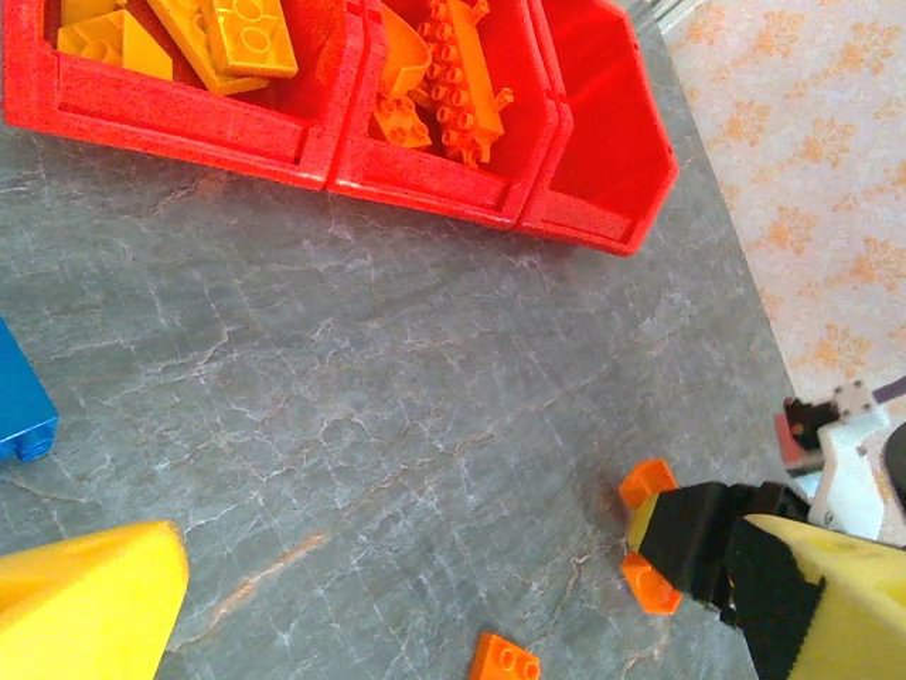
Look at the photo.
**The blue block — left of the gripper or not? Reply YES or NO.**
YES

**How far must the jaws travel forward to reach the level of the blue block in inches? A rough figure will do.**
Estimated 3 inches.

